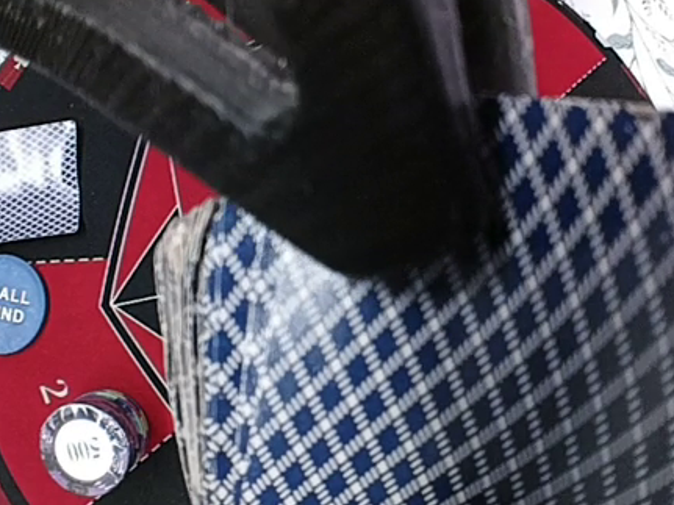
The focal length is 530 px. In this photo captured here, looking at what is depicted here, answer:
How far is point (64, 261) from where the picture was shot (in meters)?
0.24

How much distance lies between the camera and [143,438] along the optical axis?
0.22m

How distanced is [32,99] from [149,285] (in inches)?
4.93

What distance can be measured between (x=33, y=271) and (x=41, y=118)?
0.08 metres

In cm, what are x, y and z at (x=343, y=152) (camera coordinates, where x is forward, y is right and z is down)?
(4.1, 0.0, -0.8)

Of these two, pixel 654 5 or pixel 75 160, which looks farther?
pixel 654 5

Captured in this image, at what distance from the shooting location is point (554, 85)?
1.052 feet

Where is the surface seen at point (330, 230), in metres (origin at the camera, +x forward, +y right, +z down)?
(0.046, -0.001, -0.002)

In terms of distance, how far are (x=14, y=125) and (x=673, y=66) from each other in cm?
47.2

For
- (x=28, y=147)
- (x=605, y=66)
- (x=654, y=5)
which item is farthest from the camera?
(x=654, y=5)

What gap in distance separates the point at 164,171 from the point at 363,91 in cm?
24.0

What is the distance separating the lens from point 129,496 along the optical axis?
0.22 m

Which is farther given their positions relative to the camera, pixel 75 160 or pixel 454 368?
pixel 75 160

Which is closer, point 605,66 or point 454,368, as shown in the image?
point 454,368

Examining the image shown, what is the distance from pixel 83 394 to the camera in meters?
0.22

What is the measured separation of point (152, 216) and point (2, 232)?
7.9 centimetres

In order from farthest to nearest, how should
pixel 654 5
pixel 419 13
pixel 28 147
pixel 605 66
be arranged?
1. pixel 654 5
2. pixel 605 66
3. pixel 28 147
4. pixel 419 13

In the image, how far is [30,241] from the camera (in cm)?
23.5

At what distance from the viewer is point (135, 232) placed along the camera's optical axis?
248mm

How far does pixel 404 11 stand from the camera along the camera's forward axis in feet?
0.11

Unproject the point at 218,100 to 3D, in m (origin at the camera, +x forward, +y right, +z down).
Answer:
(0.042, -0.010, -0.012)

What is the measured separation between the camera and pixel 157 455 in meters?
0.23

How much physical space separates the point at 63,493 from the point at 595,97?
0.40 meters
